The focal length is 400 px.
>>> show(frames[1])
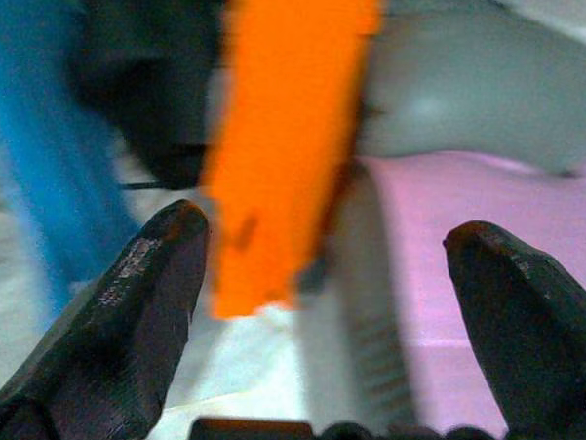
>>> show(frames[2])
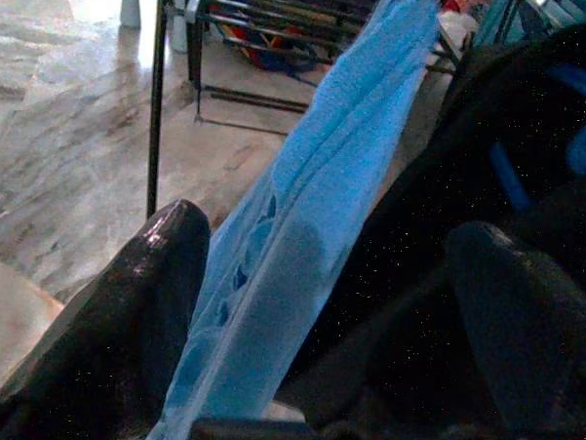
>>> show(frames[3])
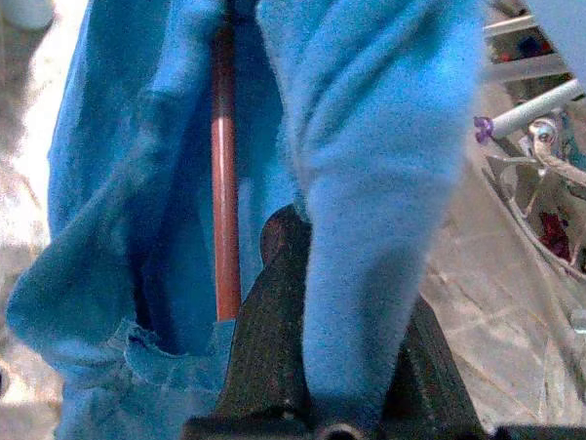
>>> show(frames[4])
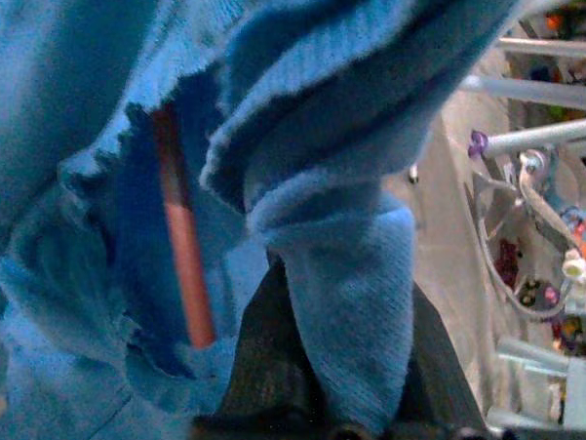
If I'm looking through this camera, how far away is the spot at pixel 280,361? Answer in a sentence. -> It's about 6.0 cm away.
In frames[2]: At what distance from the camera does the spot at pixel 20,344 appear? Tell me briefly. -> Close to 72.9 cm.
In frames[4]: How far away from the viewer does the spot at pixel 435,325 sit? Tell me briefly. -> Depth: 6.4 cm.
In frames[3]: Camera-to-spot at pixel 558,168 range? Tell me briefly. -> Depth: 120.4 cm.
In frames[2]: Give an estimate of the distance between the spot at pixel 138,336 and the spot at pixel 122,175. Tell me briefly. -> Roughly 107.0 cm in a straight line.
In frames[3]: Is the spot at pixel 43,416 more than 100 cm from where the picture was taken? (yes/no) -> no
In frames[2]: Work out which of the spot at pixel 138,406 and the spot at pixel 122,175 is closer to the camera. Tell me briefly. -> Looks like the spot at pixel 138,406.
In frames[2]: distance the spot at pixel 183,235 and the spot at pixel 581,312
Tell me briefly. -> Around 7.4 cm.
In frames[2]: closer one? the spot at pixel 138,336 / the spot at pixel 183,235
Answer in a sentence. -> The spot at pixel 138,336 is closer.
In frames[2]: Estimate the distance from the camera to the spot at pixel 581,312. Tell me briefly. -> About 6.5 cm from the camera.
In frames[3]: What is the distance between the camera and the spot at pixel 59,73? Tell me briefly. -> Around 79.3 cm.
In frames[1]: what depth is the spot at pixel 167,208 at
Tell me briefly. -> Roughly 9.8 cm from the viewpoint.
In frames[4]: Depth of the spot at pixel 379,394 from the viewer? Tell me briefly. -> About 5.8 cm.
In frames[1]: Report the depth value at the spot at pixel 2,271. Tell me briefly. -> About 90.8 cm.
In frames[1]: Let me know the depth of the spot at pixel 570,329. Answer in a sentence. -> The spot at pixel 570,329 sits about 6.3 cm away.
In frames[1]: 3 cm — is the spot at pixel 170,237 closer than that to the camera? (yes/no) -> no
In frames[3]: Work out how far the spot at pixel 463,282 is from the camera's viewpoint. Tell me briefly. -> Around 115.1 cm.
